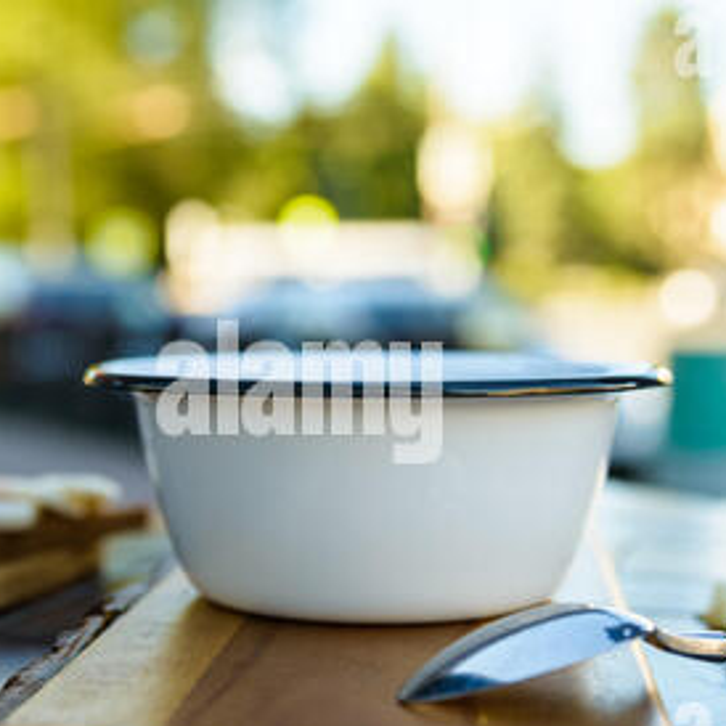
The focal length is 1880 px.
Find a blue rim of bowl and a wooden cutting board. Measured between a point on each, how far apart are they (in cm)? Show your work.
Blue rim of bowl: at (366, 388), depth ≈ 48.3 cm
Wooden cutting board: at (308, 708), depth ≈ 46.3 cm
Offset across the image ≈ 8.1 cm
Depth offset = 48.3 - 46.3 = 2.0 cm
Total distance = √(offset across the image² + depth offset²) = √(8.1² + 2.0²) = 8.3 cm
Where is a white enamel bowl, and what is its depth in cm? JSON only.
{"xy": [382, 504], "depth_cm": 50.5}
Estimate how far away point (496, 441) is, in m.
0.51
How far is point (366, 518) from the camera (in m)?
0.51
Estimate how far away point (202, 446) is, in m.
0.52
